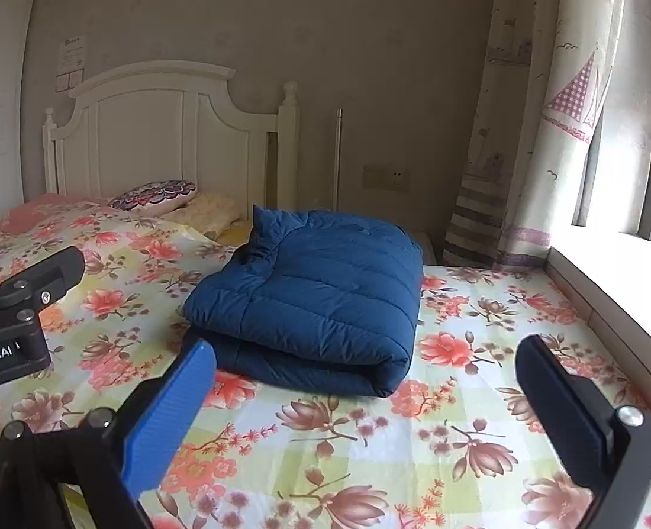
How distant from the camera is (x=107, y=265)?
0.62 m

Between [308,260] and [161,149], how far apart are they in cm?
137.3

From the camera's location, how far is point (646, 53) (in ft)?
1.96

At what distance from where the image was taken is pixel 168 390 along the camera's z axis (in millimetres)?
90

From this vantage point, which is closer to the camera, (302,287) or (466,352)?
(302,287)

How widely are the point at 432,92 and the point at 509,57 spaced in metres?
0.39

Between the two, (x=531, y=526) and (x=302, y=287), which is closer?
(x=531, y=526)

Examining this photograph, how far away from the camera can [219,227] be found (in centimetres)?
132.3

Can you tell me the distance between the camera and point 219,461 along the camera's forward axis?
29.5cm

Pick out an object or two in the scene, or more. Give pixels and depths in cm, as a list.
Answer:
- curtain [545, 56]: 54.9 cm

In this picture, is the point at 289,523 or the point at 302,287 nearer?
the point at 289,523

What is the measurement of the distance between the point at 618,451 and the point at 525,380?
0.05 metres

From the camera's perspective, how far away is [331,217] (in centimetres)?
59.6

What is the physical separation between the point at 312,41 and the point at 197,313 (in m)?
1.28

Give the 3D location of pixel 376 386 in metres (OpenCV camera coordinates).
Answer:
(0.050, 0.128, 0.365)

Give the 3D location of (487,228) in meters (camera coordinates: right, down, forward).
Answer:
(0.499, -0.109, 1.047)

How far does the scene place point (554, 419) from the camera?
0.262ft

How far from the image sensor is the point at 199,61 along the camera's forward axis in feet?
4.47
